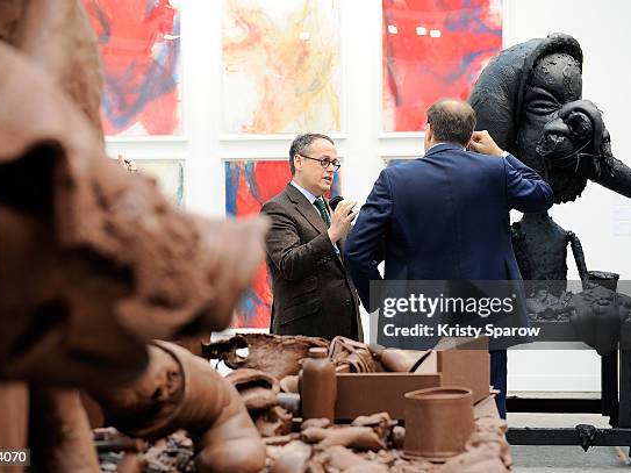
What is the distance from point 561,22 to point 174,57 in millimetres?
3043

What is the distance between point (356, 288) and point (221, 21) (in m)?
4.19

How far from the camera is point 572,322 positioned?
247 inches

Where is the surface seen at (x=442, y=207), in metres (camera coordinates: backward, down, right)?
(-4.80, -0.12, 0.53)

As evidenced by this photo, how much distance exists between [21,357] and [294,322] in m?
4.20

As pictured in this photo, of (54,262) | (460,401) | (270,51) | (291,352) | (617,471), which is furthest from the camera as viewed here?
(270,51)

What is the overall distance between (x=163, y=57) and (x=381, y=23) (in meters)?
1.71

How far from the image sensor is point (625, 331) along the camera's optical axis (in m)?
6.43

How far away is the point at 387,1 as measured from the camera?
29.2ft

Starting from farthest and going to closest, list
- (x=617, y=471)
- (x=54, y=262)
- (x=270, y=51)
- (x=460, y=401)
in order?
(x=270, y=51)
(x=617, y=471)
(x=460, y=401)
(x=54, y=262)

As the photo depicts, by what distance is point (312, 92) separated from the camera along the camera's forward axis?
8.83 meters

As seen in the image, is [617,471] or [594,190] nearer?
[617,471]

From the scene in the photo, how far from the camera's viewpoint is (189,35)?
28.9ft

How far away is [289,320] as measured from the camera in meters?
5.42

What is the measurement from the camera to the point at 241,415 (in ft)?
8.26

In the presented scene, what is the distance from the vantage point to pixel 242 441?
96.8 inches

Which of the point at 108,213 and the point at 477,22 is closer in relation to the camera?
the point at 108,213

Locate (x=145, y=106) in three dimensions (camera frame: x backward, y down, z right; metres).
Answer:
(-8.85, -1.01, -1.32)

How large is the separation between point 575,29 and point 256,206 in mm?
2864

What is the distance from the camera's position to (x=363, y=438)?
292cm

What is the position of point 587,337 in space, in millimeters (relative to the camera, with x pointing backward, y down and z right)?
(-6314, 558, 1501)

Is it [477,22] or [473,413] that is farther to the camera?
[477,22]

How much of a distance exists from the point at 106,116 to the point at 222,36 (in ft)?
3.61
